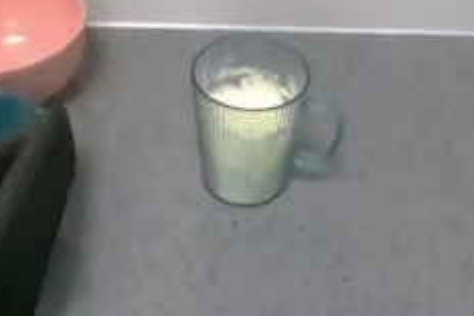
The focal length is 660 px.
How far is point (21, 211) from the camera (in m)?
0.097
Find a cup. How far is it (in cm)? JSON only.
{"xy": [242, 61], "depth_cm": 50.1}
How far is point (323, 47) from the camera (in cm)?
67.6
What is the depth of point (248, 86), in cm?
51.0
